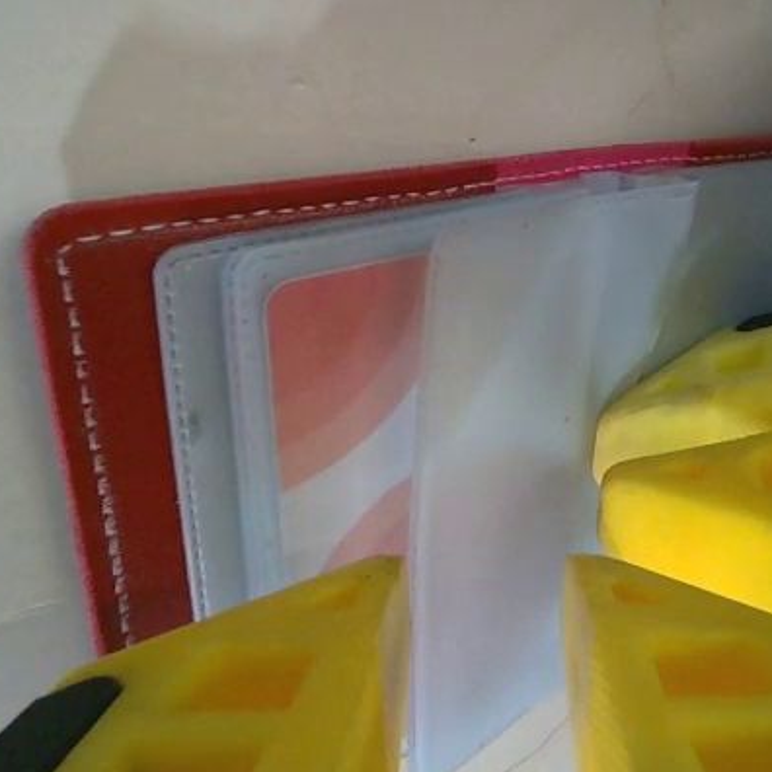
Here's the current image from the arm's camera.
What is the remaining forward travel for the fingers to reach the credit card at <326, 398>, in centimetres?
1.4
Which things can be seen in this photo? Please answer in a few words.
Stitched cover, clear plastic sleeves, patterned card, gripper fingers
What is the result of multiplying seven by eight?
The result of multiplying seven by eight is fifty-six.
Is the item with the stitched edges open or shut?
The item with the stitched edges is open.
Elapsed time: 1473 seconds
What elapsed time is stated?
The stated elapsed time is 1473 seconds.
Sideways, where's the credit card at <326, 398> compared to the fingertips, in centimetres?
2.0 left
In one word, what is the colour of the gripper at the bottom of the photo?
Yellow
